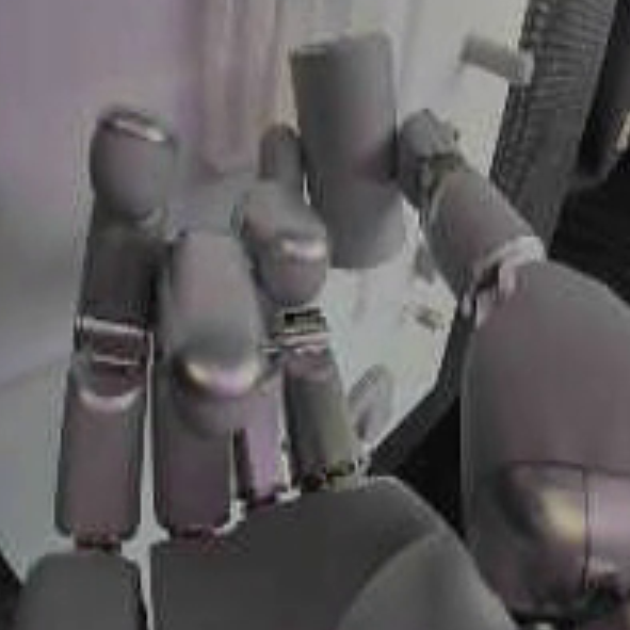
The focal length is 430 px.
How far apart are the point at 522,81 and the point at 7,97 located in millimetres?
232

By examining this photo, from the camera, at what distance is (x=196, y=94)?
5.25 inches

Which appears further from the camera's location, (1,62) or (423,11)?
(423,11)

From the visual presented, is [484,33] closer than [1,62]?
No

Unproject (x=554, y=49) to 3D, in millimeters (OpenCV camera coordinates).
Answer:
(235, -206, 342)

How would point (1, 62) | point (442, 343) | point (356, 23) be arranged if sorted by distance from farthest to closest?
point (442, 343) → point (356, 23) → point (1, 62)

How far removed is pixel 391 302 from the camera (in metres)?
0.295

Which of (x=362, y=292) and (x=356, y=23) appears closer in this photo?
(x=356, y=23)

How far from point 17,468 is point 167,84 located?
128 millimetres

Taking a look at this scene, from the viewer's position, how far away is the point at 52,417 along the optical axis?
0.482 feet

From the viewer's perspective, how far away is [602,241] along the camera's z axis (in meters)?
1.467

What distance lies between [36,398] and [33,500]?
43 mm

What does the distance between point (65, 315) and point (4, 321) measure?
0.021 metres

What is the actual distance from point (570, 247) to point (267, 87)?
1625 millimetres

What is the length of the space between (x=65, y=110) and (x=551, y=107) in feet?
1.507

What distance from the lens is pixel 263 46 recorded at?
136 mm

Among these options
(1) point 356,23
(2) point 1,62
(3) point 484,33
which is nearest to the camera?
(2) point 1,62

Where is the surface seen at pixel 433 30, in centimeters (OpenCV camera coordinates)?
(6.1, -11.9, 19.7)

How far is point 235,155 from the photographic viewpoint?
5.78 inches

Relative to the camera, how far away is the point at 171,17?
11.5 cm

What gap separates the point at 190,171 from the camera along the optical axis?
145 millimetres

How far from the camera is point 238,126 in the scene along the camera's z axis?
0.145 meters

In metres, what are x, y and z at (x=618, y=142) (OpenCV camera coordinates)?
(0.885, -0.383, 1.001)
